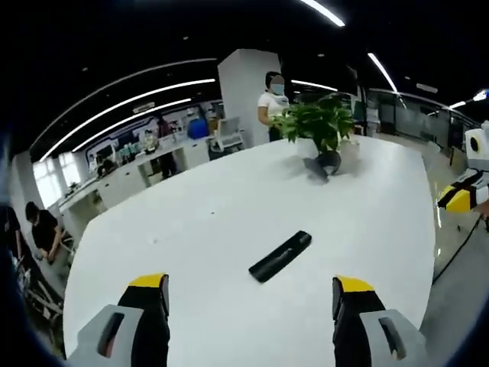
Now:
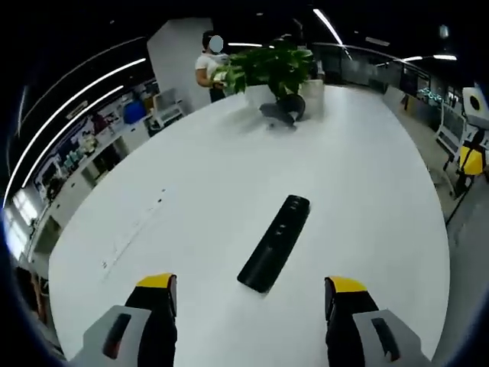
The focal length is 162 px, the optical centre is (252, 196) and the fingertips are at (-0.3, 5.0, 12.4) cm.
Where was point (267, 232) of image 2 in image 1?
[278, 249]
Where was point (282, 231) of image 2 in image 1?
[288, 251]
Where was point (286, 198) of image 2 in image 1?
[298, 232]
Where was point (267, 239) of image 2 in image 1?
[277, 253]
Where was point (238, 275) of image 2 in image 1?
[250, 268]
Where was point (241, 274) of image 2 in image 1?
[252, 267]
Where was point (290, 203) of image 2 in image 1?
[299, 236]
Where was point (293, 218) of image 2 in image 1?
[297, 245]
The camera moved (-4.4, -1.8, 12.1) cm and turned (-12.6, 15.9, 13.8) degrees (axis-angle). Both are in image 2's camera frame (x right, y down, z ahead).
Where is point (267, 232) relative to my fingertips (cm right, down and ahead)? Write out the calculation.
In image 1: (278, 249)
Lens distortion: too large to triangulate
Depth ≈ 21.7 cm
Right of the camera ≈ 2.1 cm
Down from the camera ≈ 5.0 cm
From the fingertips = (right, down, depth) - fingertips = (2.1, 5.0, 21.7) - (-0.3, 5.0, 12.4) = (2.4, 0.0, 9.3) cm
Between the fingers? no
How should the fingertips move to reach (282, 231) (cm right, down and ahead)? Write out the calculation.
In image 1: (288, 251)
Lens distortion: too large to triangulate
Depth ≈ 21.3 cm
Right of the camera ≈ 4.1 cm
Down from the camera ≈ 4.8 cm
From the fingertips = (right, down, depth) - fingertips = (4.1, 4.8, 21.3) - (-0.3, 5.0, 12.4) = (4.4, -0.2, 8.9) cm
Between the fingers? no
